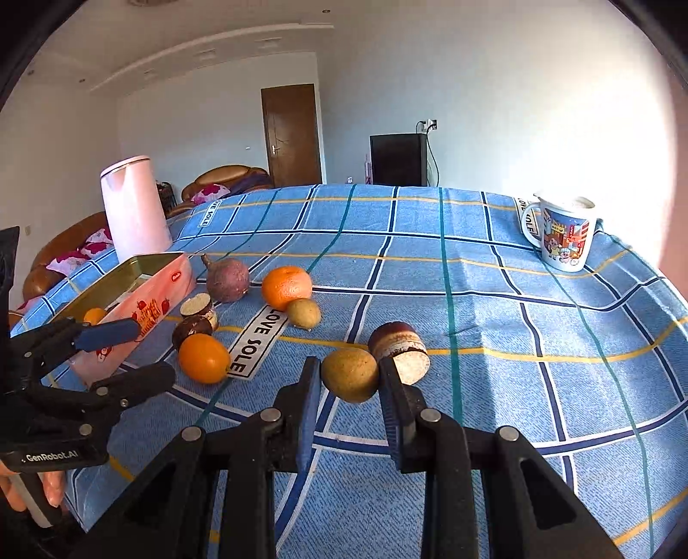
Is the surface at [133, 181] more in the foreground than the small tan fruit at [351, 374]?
no
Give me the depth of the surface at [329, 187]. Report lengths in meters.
0.461 meters
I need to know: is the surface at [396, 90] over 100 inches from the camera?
no
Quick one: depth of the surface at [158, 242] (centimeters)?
43.5 centimeters
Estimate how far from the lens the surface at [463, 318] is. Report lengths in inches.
8.2 inches
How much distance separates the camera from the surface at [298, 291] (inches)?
9.0 inches
